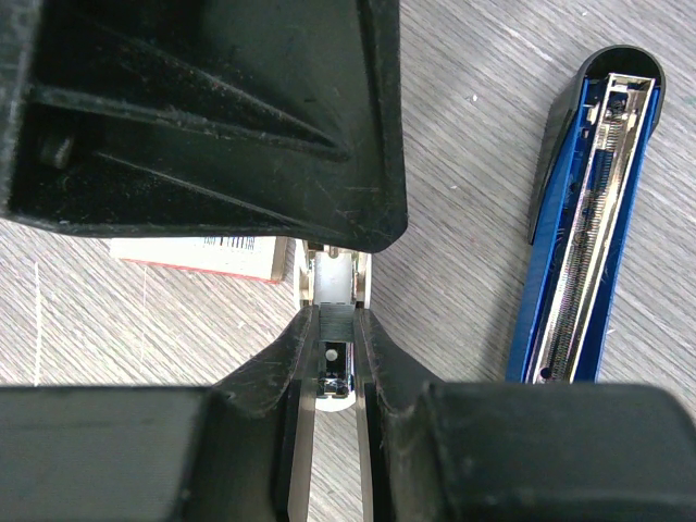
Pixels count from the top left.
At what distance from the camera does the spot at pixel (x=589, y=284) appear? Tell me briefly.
Somewhere near 5.4 in.

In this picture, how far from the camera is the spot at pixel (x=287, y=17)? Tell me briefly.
2.2 in or so.

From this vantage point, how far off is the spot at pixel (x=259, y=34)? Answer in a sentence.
The depth is 2.2 in.

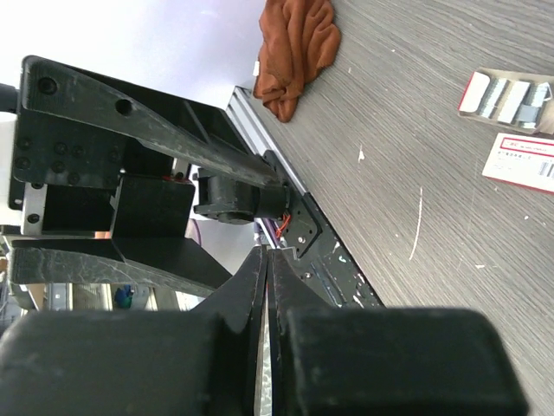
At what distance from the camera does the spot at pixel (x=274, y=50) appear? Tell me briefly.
Somewhere near 19.1 in.

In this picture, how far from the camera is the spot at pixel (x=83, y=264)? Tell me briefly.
7.0 in or so.

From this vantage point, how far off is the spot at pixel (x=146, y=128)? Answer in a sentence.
The depth is 6.3 in.

